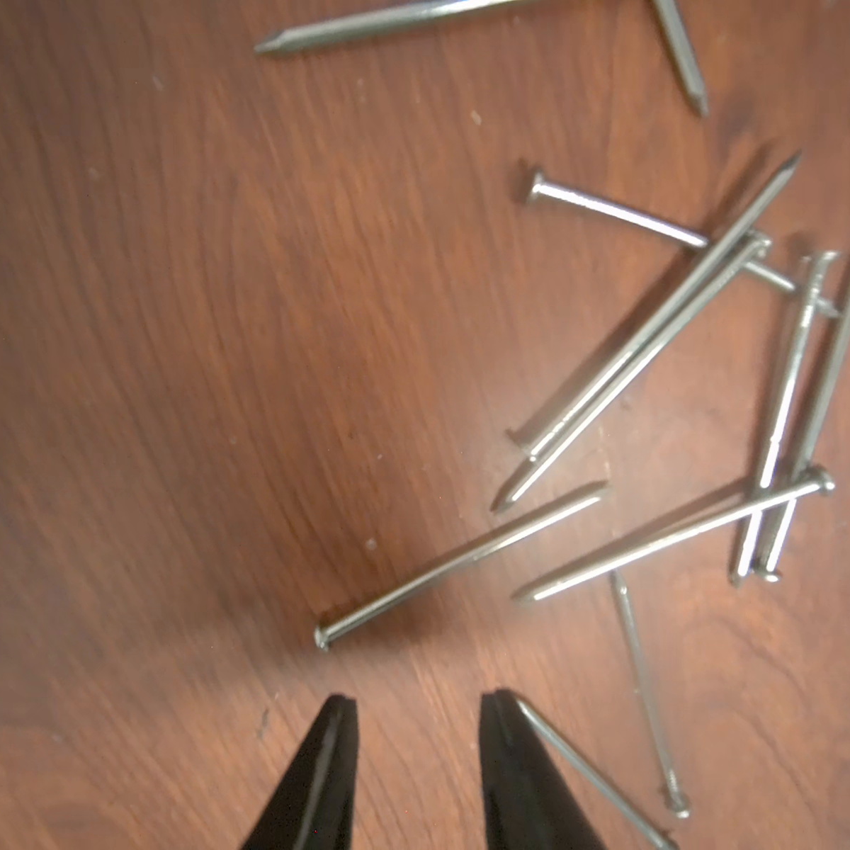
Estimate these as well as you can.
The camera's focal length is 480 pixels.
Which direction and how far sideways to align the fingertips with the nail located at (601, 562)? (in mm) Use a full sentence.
Measured left/right from the fingertips, the nail located at (601, 562) sits 43mm right.
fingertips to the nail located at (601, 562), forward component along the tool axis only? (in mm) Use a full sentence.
The approach depth from the fingertips to the nail located at (601, 562) is about 28mm.
